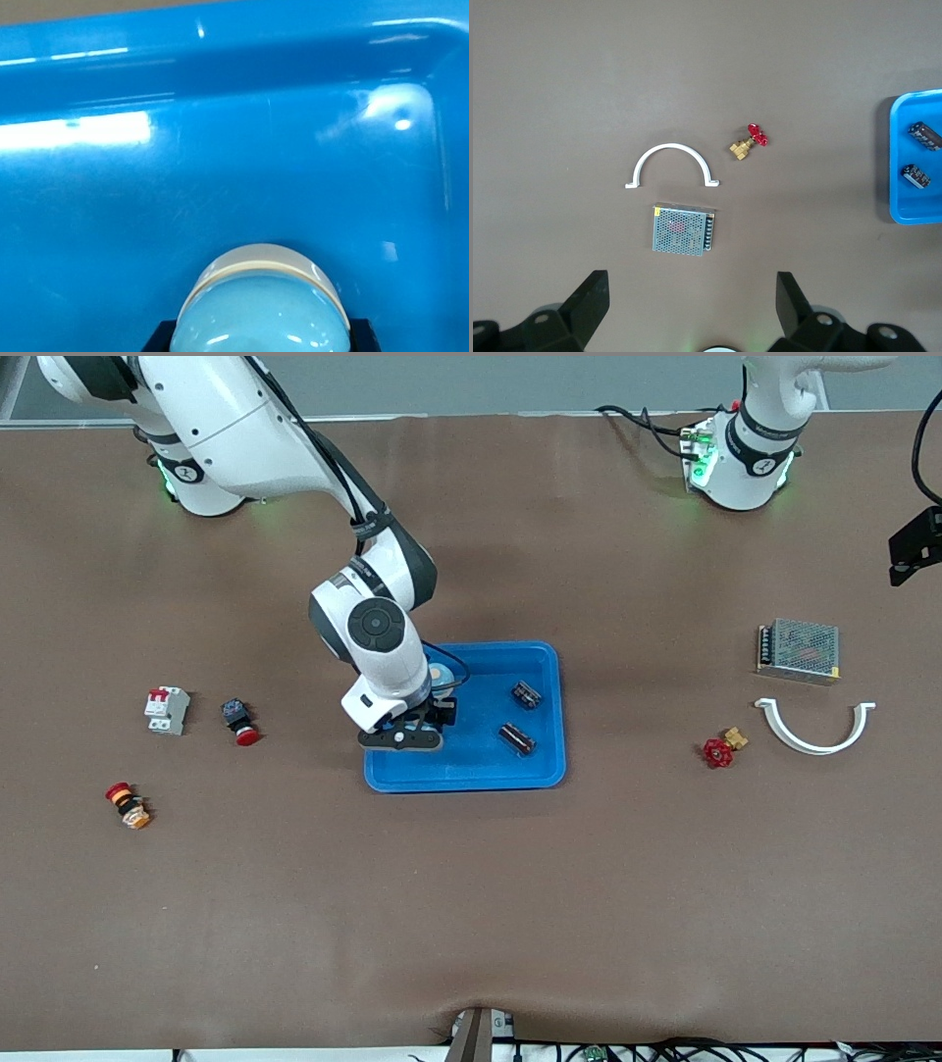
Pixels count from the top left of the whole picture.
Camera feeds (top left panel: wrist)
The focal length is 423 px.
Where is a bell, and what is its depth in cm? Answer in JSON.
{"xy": [259, 351], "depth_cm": 11.7}
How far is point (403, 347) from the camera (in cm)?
16.2
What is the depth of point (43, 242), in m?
0.17
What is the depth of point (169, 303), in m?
0.17
